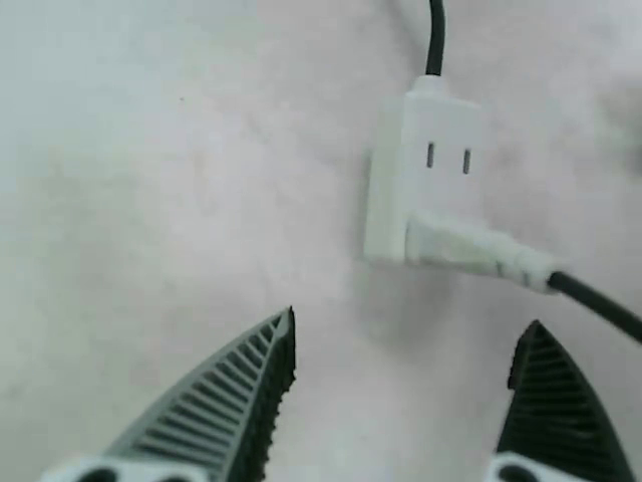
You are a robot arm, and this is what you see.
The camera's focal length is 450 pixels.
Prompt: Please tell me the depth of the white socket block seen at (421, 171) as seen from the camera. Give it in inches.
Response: 5.4 in.

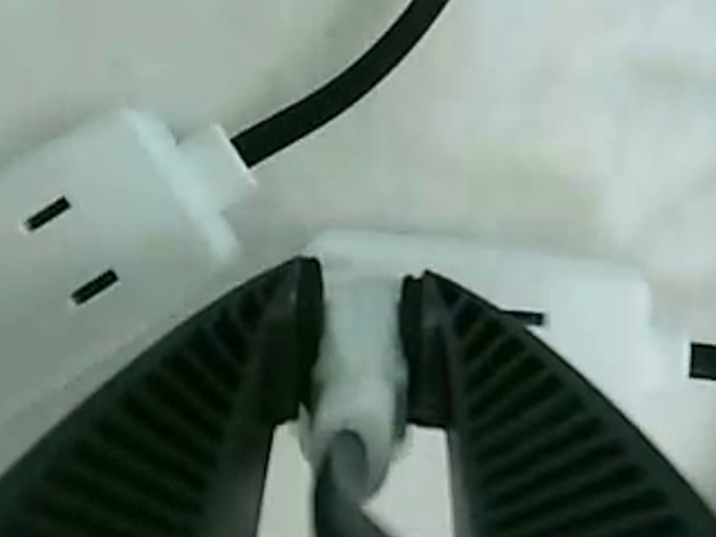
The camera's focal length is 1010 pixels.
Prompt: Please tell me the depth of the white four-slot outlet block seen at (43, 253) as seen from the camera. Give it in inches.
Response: 5.5 in.

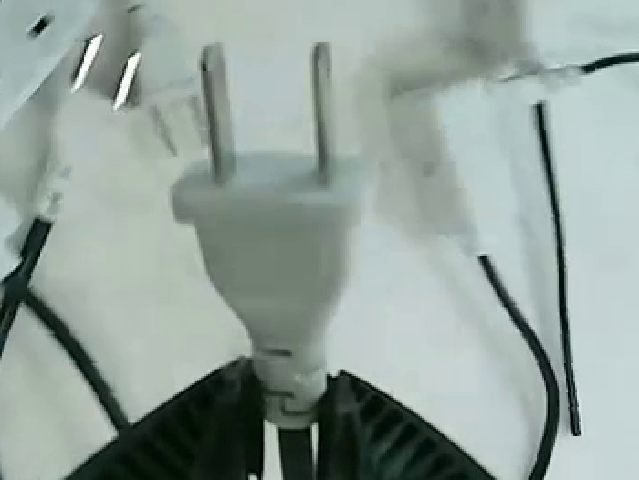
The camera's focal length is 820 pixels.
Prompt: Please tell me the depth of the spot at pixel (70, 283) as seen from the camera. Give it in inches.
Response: 9.3 in.

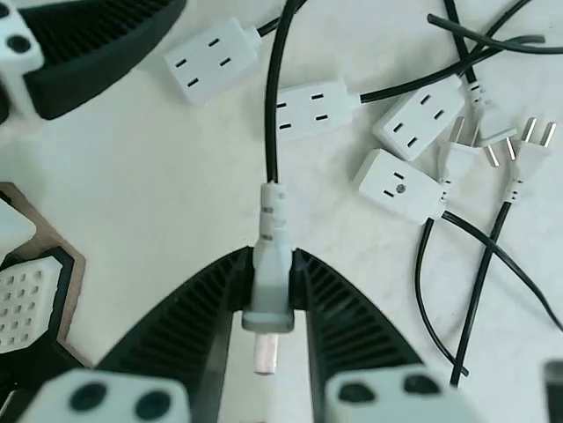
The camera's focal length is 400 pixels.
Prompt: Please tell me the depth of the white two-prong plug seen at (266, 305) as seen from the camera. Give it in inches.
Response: 4.7 in.

